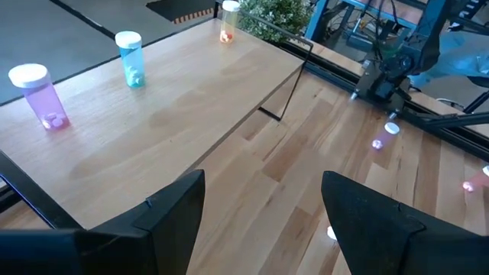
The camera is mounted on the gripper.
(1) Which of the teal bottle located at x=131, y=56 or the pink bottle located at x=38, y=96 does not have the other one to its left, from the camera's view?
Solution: The pink bottle
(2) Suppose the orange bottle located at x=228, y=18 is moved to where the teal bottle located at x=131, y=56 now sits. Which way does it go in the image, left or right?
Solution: Left
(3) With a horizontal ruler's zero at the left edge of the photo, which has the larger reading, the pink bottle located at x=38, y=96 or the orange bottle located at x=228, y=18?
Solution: The orange bottle
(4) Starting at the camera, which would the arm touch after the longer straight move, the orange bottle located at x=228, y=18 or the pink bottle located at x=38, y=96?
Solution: The orange bottle
